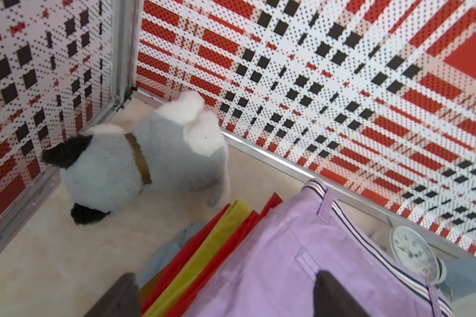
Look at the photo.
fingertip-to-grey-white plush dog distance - 11.9 inches
